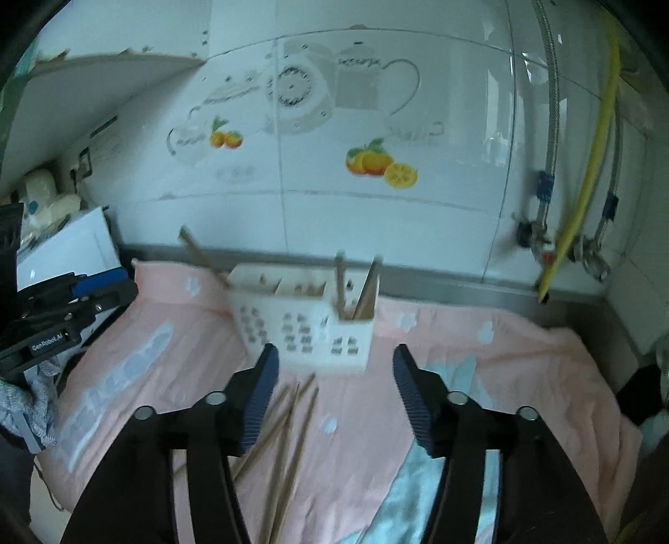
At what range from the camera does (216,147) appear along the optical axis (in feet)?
1.14

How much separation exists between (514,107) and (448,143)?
0.393 feet

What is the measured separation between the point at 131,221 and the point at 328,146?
522 millimetres

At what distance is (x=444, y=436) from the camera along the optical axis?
0.213 ft

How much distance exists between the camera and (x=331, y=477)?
23.8 cm

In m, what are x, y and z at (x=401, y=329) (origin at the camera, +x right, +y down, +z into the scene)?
(0.113, 0.076, 0.418)

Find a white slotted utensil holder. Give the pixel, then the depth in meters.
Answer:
(305, 327), 0.314 meters

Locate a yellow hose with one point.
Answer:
[593,169]

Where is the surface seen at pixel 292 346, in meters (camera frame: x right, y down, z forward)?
(-0.055, 0.083, 0.339)

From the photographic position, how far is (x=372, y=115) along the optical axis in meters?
0.28

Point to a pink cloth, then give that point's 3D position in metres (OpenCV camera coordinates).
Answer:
[502, 356], at (0.291, 0.124, 0.364)

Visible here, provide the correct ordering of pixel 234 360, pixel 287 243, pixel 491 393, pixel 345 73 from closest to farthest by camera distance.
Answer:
pixel 345 73, pixel 491 393, pixel 234 360, pixel 287 243

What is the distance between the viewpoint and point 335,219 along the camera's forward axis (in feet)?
1.25

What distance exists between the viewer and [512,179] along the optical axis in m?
0.28

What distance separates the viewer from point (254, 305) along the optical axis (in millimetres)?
308

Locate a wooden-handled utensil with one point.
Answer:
(201,255)

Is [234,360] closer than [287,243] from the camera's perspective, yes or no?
Yes

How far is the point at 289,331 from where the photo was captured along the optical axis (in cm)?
32.3

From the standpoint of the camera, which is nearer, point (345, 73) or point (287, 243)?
point (345, 73)

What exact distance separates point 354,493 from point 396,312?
0.28 meters

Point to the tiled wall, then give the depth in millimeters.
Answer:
[335, 209], 370 millimeters

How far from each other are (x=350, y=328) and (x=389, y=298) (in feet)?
0.36
